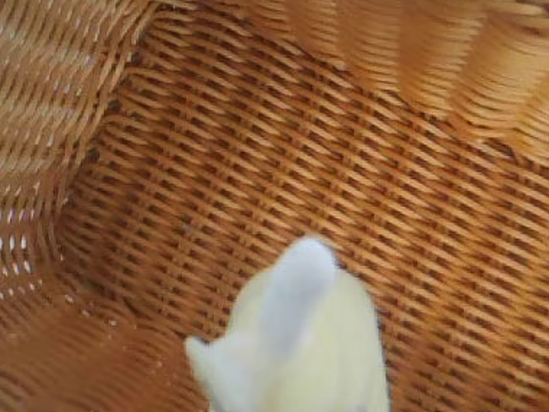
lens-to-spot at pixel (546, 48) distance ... 21 cm
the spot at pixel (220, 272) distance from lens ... 29 cm
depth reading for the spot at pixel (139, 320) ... 29 cm
